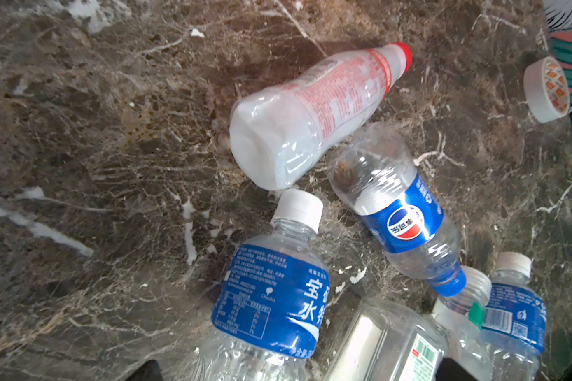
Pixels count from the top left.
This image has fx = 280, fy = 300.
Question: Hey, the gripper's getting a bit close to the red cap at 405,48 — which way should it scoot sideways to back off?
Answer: Left.

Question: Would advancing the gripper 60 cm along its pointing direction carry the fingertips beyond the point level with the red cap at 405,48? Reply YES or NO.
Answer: YES.

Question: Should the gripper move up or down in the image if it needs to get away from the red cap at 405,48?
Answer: Down.

